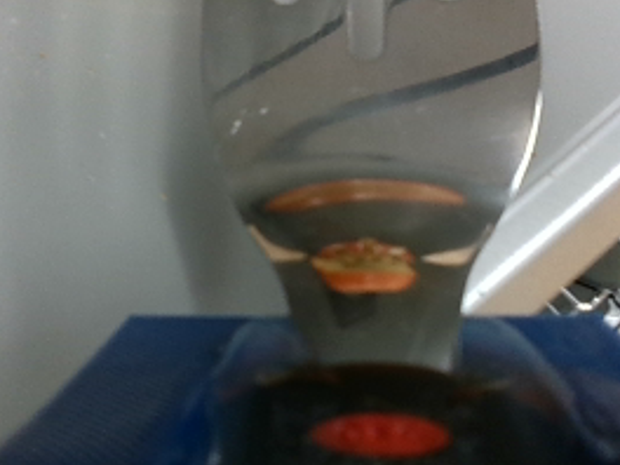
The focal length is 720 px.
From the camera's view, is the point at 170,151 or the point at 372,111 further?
the point at 170,151

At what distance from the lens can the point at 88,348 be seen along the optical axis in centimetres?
12.3

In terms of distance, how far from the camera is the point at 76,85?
5.52 inches

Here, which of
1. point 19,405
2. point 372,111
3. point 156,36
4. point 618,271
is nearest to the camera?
point 372,111

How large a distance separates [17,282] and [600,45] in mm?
116

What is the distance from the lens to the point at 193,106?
136 millimetres

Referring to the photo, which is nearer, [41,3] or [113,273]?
[113,273]

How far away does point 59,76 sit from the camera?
0.14m

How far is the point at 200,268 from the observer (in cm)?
12.6

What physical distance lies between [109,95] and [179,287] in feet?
0.14

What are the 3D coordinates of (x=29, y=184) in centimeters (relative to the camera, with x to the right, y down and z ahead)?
(-5.2, -0.9, 13.3)

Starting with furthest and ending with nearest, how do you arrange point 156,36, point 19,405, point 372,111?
point 156,36
point 19,405
point 372,111

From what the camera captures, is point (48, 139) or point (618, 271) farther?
point (618, 271)

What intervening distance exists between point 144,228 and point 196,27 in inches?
1.70

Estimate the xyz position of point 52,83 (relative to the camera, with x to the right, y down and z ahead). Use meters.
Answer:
(-0.051, -0.029, 0.141)

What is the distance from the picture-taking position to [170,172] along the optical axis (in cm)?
13.2

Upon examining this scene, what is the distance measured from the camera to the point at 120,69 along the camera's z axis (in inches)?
5.54

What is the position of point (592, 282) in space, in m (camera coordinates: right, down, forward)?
(0.095, 0.017, 0.245)

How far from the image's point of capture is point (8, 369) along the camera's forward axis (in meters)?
0.12

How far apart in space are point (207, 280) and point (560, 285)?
0.223 ft

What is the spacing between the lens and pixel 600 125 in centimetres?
13.4

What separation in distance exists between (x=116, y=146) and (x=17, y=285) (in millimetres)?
31
